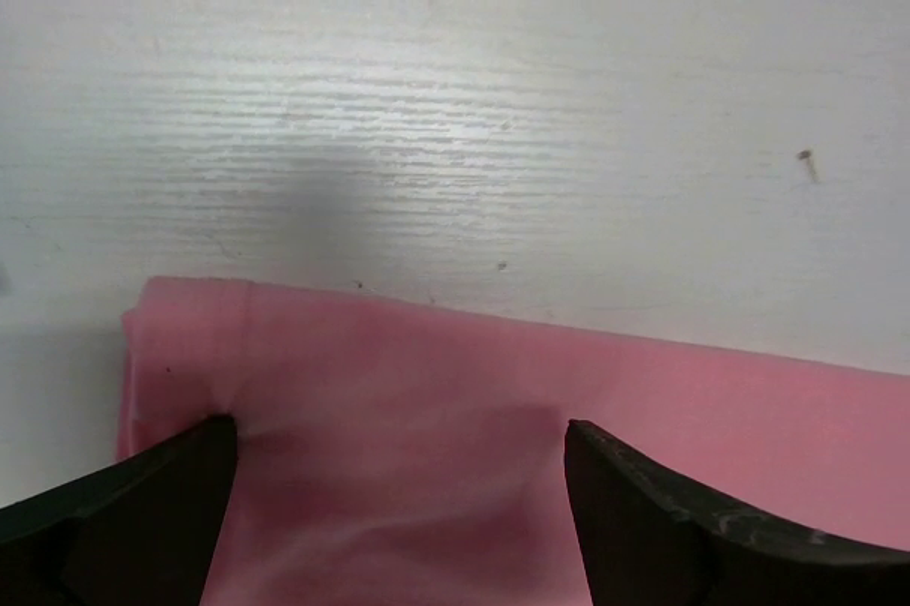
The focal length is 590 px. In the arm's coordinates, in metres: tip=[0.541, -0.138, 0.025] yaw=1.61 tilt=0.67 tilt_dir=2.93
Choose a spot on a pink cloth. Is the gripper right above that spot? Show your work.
Pink cloth: pixel (400, 360)
Spot straight below the gripper: (392, 422)
Gap right in the image ≈ 0.003 m
Gap up in the image ≈ 0.017 m
Image right, in the arm's axes = (cos(yaw), sin(yaw)) = (cos(1.61), sin(1.61)) = (-0.039, 0.999)
Image up, in the arm's axes = (-sin(yaw), cos(yaw)) = (-0.999, -0.039)
Move = gap right × image right + gap up × image up = 0.003 × (-0.039, 0.999) + 0.017 × (-0.999, -0.039) = (-0.017, 0.002) m
Target = tip + move = (0.541, -0.138) + (-0.017, 0.002) = (0.524, -0.136) m
Distance to move = √((-0.017)² + 0.002²) = 0.017 m
Lined up (within 0.02 m)? 0.017 < 0.02, so yes
